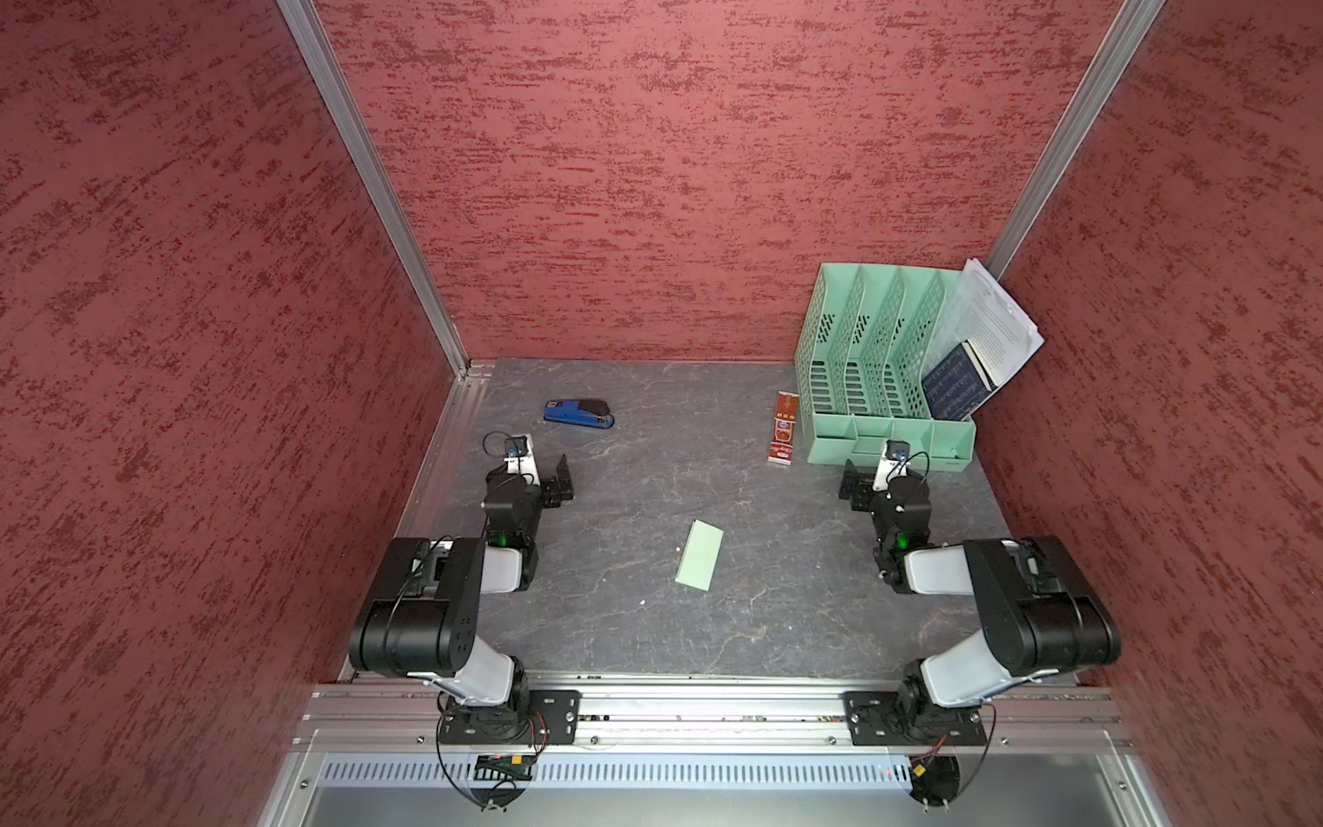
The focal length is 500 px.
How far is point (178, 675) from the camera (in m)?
0.563
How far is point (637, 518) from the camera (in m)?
0.970
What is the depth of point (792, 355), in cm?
124.0
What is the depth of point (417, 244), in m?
1.013
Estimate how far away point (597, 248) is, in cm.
102.8
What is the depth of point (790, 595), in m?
0.884
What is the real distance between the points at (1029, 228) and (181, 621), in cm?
142.8
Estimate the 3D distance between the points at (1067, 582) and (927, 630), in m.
0.412
